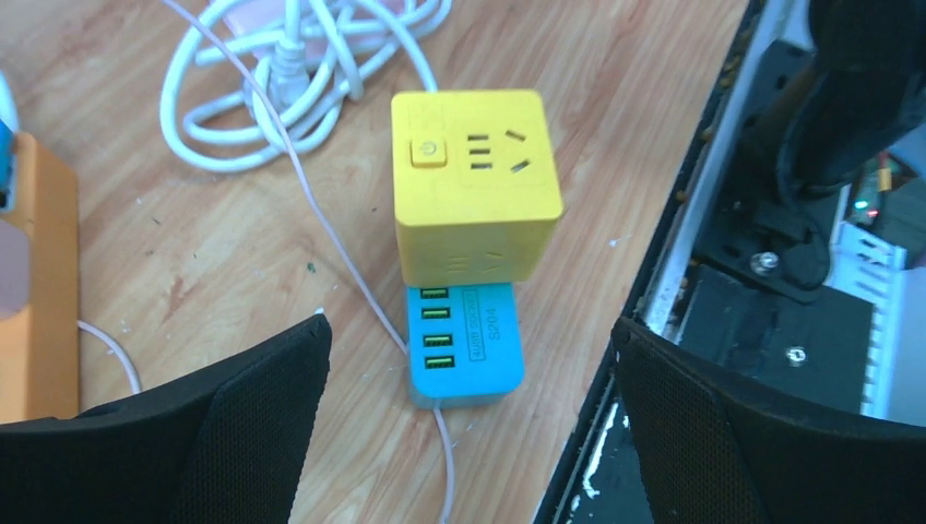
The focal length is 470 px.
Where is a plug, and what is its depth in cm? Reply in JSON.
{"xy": [464, 337], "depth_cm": 20.5}
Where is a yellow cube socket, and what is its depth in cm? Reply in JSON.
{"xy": [474, 164], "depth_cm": 16.9}
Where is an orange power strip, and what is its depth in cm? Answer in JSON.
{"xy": [39, 360], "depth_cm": 19.2}
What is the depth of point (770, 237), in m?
0.27
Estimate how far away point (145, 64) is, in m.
0.29
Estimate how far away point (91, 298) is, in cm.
23.0
